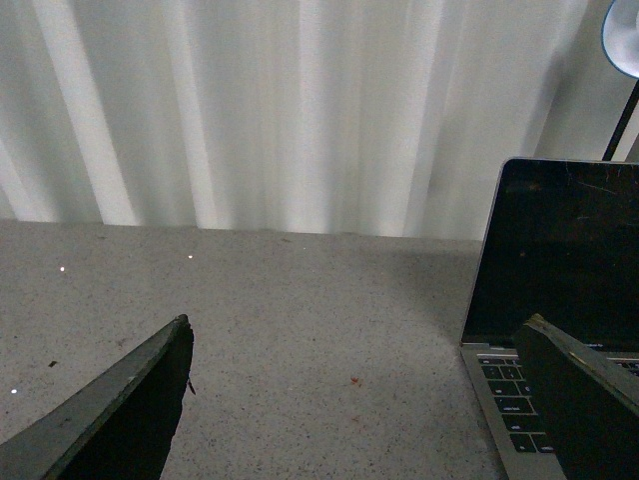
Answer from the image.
In the left-right direction, the laptop at (589, 255) is displaced from the claw by 25.0 centimetres right.
